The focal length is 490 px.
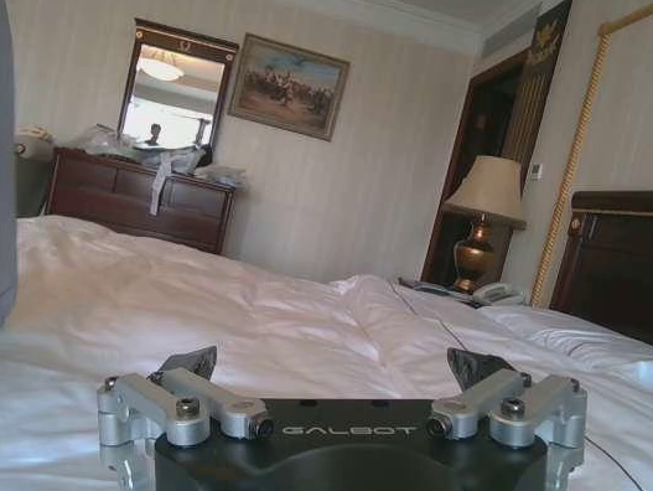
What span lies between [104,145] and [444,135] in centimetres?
252.1

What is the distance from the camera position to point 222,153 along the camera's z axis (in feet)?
12.04

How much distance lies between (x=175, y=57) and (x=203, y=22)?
0.34 meters

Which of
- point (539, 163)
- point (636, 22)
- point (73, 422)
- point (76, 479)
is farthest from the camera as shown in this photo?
point (539, 163)

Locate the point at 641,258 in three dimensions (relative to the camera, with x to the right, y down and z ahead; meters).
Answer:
(1.118, 0.046, 1.751)

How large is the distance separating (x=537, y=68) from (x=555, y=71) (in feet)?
0.58

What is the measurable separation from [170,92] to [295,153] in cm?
102.6

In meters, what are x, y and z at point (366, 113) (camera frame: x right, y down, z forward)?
(0.306, -1.029, 3.791)

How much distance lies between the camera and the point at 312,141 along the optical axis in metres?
3.76

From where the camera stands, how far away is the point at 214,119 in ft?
11.80

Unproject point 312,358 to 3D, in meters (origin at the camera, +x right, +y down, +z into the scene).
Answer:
(-0.024, 0.195, 0.834)

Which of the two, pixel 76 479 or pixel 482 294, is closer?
pixel 76 479

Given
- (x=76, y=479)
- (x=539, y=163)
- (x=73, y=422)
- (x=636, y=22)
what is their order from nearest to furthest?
1. (x=76, y=479)
2. (x=73, y=422)
3. (x=636, y=22)
4. (x=539, y=163)

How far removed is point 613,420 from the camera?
679mm

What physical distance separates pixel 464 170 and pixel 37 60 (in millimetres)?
3277

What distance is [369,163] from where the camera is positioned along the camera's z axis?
3.84 m

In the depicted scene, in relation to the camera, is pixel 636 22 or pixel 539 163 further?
pixel 539 163

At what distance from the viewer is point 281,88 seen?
12.054ft

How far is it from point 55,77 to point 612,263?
3.68m

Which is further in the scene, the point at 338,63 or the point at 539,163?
the point at 338,63

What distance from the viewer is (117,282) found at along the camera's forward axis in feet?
3.47

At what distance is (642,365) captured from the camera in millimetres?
1260

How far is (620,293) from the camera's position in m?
1.82
